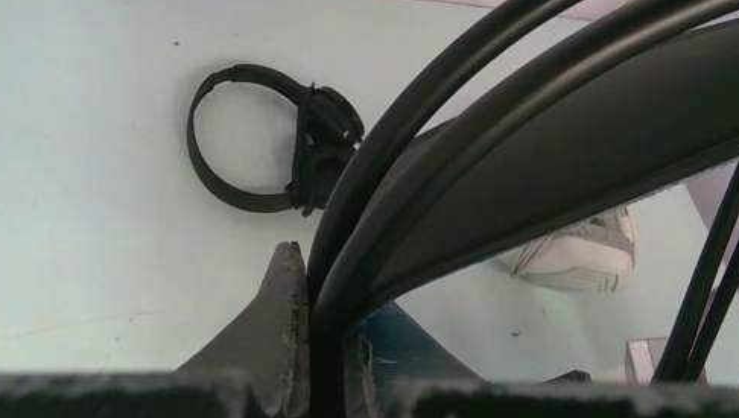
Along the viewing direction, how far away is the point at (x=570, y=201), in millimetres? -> 85 millimetres from the camera.
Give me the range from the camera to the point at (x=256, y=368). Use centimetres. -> The camera is 8.0 centimetres from the point at (x=256, y=368).
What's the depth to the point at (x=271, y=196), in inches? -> The point at (x=271, y=196) sits about 24.0 inches away.
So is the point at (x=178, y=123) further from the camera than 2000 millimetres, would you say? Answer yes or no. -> no
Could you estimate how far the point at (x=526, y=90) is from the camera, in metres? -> It's 0.085 metres away.
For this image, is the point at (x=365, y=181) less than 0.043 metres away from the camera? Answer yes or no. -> no
